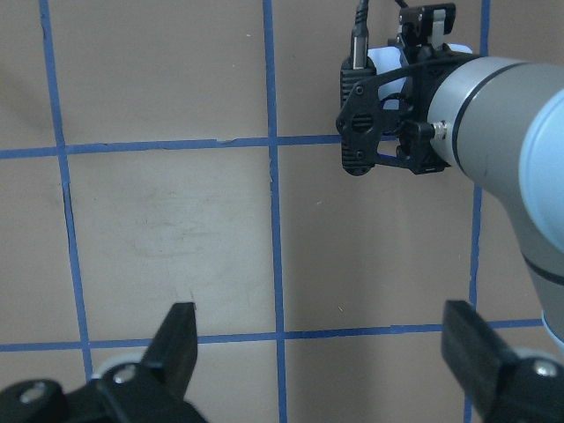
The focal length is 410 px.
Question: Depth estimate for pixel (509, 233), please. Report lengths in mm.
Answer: 496

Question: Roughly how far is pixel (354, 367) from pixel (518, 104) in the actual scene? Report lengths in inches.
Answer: 16.5

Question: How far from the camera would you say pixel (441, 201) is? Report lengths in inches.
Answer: 19.2

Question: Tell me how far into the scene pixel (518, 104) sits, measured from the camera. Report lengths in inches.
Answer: 7.4

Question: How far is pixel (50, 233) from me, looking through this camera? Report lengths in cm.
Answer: 48.2

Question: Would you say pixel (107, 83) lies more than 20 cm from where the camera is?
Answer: Yes

